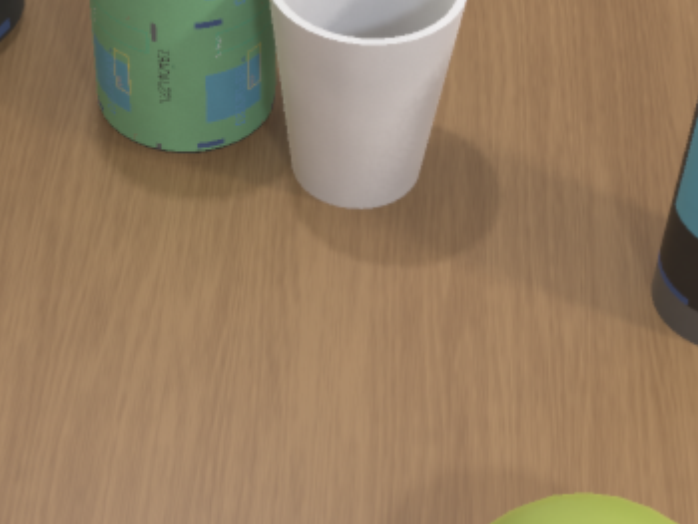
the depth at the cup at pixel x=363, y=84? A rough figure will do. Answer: 58 cm
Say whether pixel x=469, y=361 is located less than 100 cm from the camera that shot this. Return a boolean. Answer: true
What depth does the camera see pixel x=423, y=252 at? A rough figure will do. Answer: 62 cm
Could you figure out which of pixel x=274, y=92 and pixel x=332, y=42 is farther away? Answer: pixel x=274, y=92
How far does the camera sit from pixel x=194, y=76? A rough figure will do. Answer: 62 cm
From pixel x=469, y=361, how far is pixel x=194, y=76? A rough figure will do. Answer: 14 cm
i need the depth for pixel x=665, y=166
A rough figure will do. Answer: 66 cm
